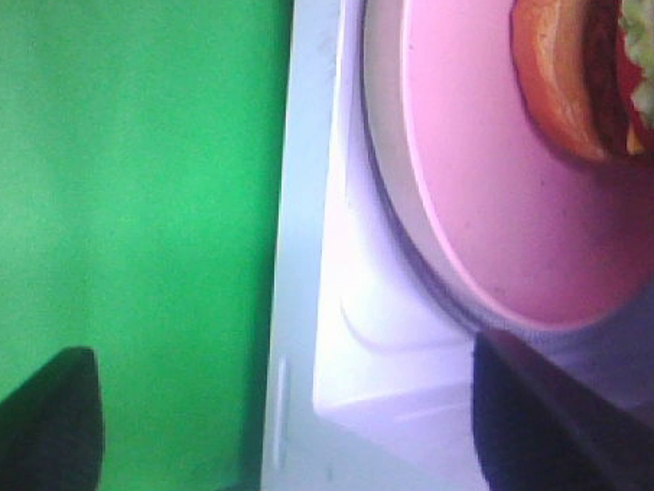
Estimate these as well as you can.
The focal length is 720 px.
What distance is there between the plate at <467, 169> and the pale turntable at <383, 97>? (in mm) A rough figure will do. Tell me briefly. Around 71 millimeters.
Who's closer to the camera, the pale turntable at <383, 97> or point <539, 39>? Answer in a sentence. Pretty sure it's the pale turntable at <383, 97>.
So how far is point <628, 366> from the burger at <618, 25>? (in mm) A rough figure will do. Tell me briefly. Looks like 182 millimeters.
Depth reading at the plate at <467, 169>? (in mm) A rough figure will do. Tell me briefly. Roughly 275 millimeters from the viewpoint.
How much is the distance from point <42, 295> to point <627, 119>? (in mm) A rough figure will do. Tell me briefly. ~209 millimeters
